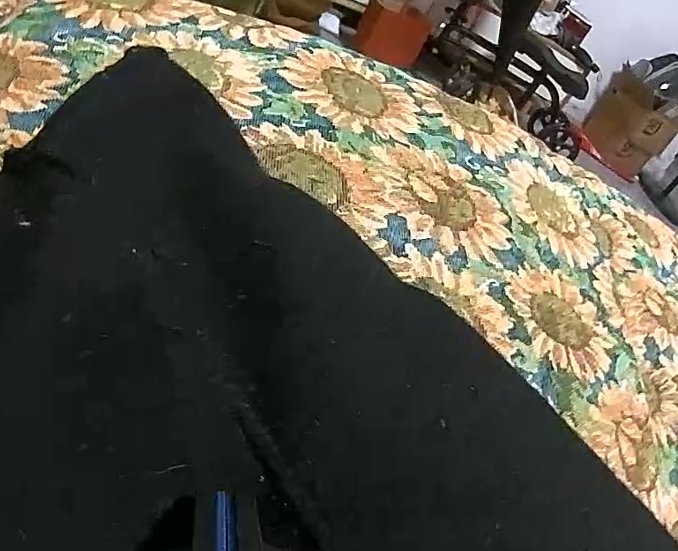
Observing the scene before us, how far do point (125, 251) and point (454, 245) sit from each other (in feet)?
0.492

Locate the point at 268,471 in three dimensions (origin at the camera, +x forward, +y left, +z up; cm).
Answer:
(11.5, 1.5, -4.3)

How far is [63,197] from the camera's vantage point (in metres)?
0.122

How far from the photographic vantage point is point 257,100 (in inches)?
9.43

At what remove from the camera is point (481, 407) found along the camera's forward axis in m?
0.146

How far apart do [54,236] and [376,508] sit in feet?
0.328

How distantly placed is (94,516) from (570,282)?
24.6 centimetres

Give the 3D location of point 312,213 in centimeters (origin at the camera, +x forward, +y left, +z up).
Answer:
(15.8, 0.7, 1.8)

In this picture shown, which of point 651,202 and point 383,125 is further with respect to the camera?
point 651,202

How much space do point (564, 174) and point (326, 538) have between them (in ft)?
1.032

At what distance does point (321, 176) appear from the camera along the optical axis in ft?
0.731

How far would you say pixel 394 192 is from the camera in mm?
238

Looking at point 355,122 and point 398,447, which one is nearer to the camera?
point 398,447

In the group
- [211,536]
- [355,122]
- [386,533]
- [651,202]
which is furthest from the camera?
[651,202]

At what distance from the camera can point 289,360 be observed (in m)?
0.129

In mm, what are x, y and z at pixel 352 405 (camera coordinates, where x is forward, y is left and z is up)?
(128, -4, -31)

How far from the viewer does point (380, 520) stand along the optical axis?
4.60 inches

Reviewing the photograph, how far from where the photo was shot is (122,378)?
0.110 meters

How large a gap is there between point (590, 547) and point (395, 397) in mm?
81

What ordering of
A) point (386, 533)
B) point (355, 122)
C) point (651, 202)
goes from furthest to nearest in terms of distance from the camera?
point (651, 202)
point (355, 122)
point (386, 533)

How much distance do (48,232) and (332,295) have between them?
0.074m

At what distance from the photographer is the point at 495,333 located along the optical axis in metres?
0.213

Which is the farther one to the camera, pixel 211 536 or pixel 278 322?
pixel 278 322
